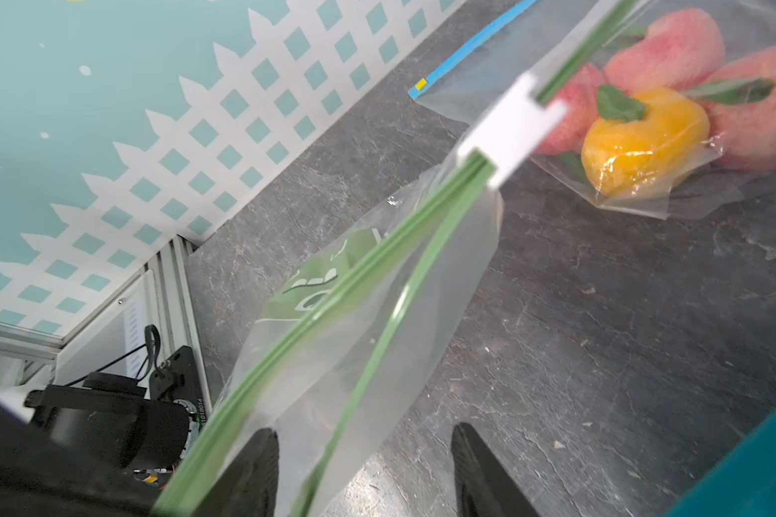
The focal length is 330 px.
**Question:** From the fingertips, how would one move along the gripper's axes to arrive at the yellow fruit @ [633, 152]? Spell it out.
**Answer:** right nineteen centimetres, up five centimetres and forward eighteen centimetres

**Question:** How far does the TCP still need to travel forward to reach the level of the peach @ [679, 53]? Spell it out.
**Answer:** twenty-three centimetres

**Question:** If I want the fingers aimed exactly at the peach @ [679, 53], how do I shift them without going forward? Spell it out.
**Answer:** right twenty-three centimetres and up eleven centimetres

